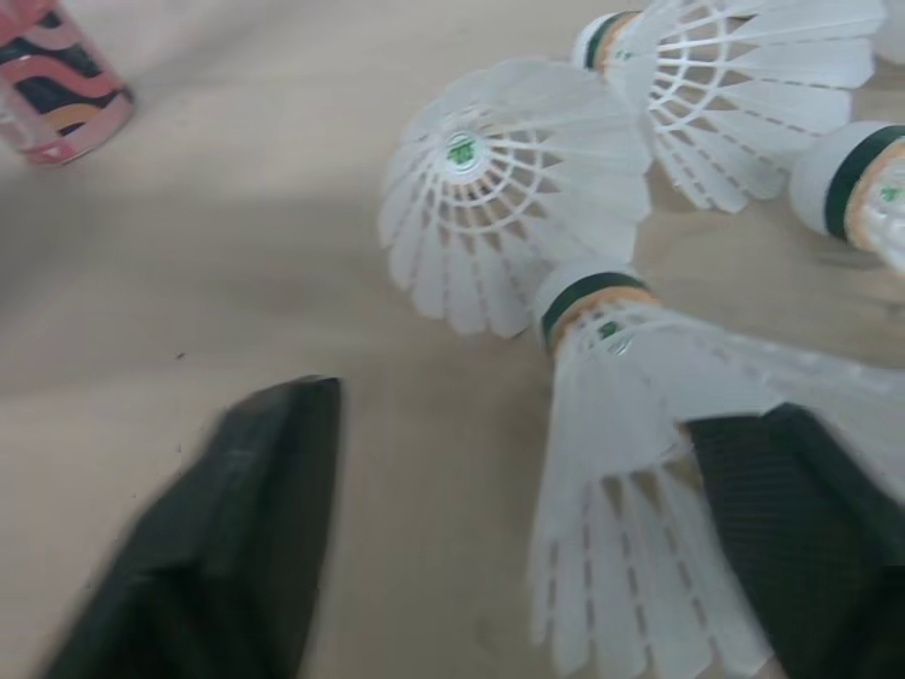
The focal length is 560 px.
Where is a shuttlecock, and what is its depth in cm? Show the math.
Pixel: (516, 173)
Endpoints: (390, 270), (633, 112)
Span in the image = sqrt((633 - 390)**2 + (270 - 112)**2) = 290 px
True span ~ 7.3 cm
Depth = focal length * true span / span in the image = 560 * 7.3 / 290 = 14.1 cm
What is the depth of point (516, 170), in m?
0.146
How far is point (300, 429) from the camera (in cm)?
7.6
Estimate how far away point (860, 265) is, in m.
0.121
